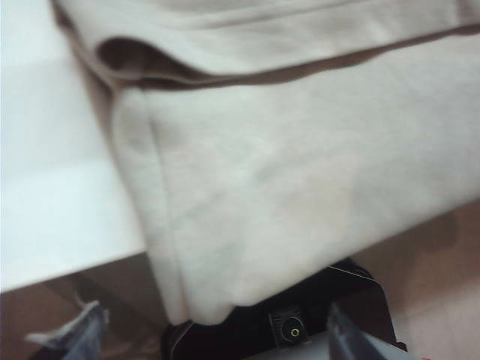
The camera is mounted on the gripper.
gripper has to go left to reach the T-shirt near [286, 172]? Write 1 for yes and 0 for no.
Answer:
0
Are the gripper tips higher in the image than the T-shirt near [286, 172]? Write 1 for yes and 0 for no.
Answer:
0.
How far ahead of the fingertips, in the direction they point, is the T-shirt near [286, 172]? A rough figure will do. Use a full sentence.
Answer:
The approach-axis offset between the TCP and the T-shirt near [286, 172] is 0.06 m.
